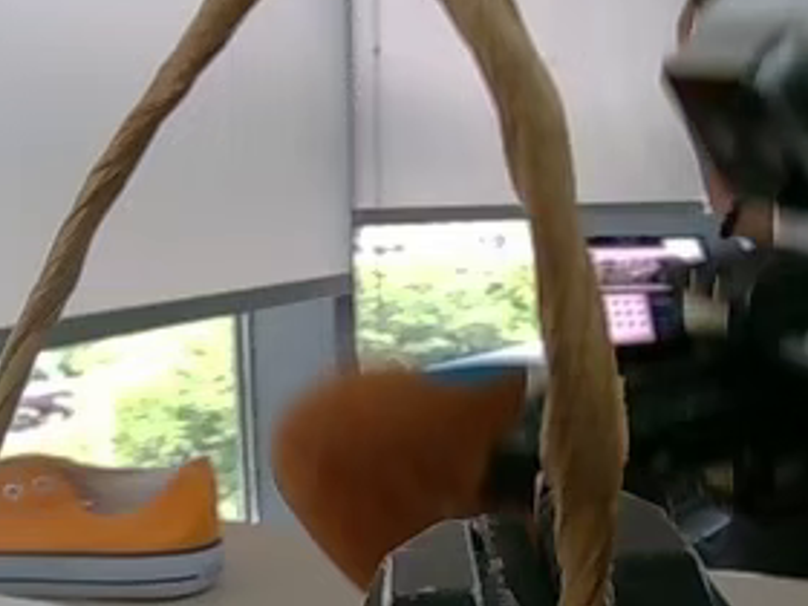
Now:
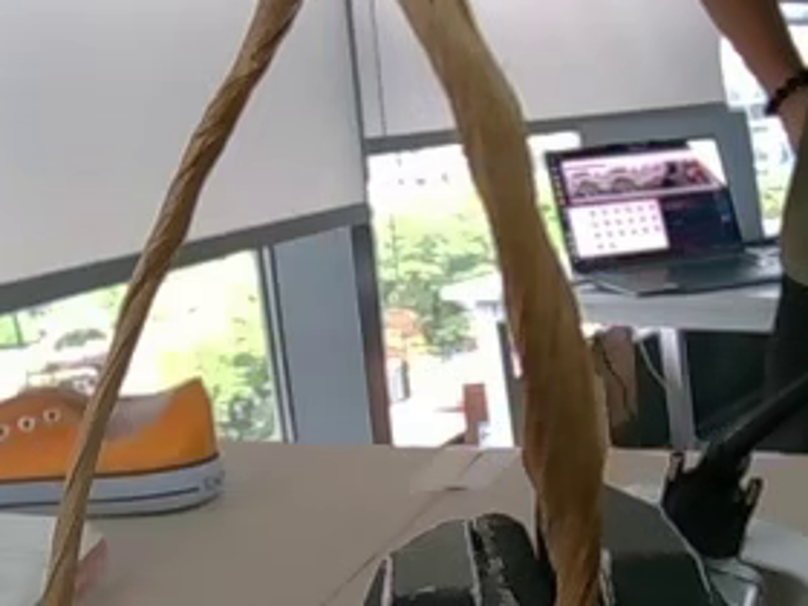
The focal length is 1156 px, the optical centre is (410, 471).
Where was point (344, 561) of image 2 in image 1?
out of view
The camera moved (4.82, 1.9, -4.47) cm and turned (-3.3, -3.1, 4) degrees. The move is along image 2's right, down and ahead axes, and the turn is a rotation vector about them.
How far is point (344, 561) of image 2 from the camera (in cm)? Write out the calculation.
Match in image 1: out of view, so can't triangulate
Depth by eye: about 61.3 cm
